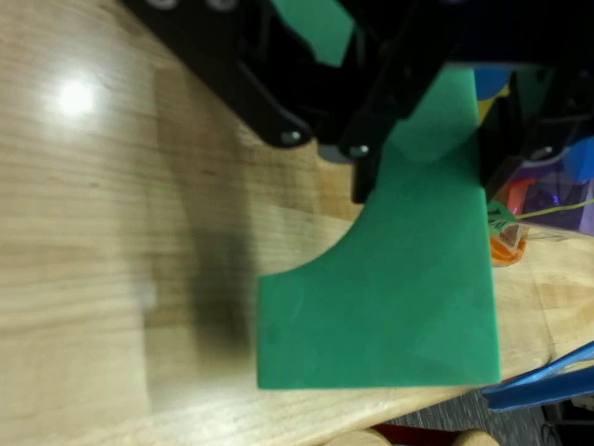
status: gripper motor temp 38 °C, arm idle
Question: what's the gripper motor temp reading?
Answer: 38 °C

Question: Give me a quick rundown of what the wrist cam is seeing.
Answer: A black gripper is reaching in from the top, at a solid green block with a curved cutout, above a light wooden table. Some colorful items, including orange, purple and blue ones, sit at the right side. Something blue and a bit of dark floor show past the table edge at the lower right.

Question: What's the distance to the green arch block seen at x=386, y=310 from the camera position?
Answer: Approximately 13.2cm.

Question: 30cm: is the spot at x=382, y=288 farther than that from the camera? Yes or no?
Answer: no

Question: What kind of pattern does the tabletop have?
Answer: Light wood grain

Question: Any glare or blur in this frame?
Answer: Yes, there's a bright light reflection on the tabletop at the upper left, and the image is a bit soft.

